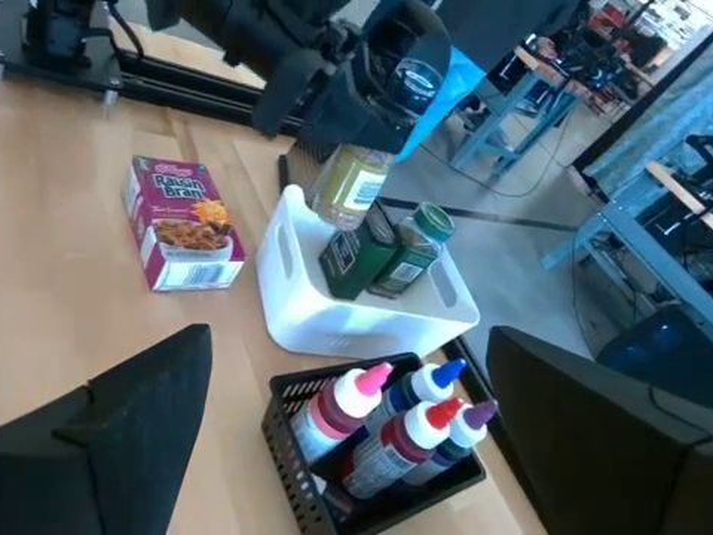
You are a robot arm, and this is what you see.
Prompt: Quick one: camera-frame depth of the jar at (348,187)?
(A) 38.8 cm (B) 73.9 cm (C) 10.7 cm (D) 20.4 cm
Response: (A)

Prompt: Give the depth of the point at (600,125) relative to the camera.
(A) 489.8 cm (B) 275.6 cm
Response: (A)

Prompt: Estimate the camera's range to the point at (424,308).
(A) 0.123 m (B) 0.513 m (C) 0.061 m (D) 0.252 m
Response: (B)

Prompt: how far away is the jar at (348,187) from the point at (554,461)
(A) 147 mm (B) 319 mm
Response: (B)

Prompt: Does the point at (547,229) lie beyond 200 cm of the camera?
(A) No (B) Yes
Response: (B)

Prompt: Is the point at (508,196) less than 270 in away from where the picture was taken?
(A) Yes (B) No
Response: (A)

